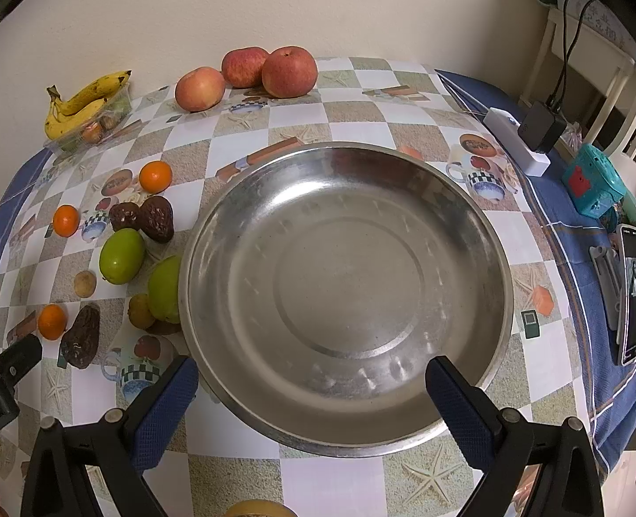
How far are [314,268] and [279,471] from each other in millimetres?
143

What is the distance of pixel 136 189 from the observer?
24.5cm

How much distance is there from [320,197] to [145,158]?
226 millimetres

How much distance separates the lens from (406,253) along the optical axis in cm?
20.2

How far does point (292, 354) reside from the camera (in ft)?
0.548

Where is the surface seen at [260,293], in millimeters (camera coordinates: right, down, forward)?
(-41, 25, 187)

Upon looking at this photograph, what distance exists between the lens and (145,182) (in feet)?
0.715

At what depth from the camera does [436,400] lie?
0.088m

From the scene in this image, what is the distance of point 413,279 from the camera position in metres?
0.192

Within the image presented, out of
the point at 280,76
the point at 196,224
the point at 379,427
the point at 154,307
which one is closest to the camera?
the point at 379,427

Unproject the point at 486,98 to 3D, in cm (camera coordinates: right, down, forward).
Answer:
(30.3, -29.5, 35.4)

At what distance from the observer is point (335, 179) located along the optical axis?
227 millimetres

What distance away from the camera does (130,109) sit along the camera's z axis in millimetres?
356

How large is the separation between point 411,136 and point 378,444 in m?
0.283

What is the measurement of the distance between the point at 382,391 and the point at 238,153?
0.248m

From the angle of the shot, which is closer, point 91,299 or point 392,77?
point 91,299

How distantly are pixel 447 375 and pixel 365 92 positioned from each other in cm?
37.2

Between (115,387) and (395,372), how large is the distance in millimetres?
210

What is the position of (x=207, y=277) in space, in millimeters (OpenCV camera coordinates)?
(-75, 12, 174)

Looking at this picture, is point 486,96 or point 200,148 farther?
point 486,96

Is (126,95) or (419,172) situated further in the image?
(126,95)

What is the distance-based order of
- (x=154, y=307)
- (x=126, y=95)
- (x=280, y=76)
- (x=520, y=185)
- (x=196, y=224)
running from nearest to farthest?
(x=154, y=307) < (x=196, y=224) < (x=520, y=185) < (x=280, y=76) < (x=126, y=95)

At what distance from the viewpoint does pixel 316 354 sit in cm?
16.7
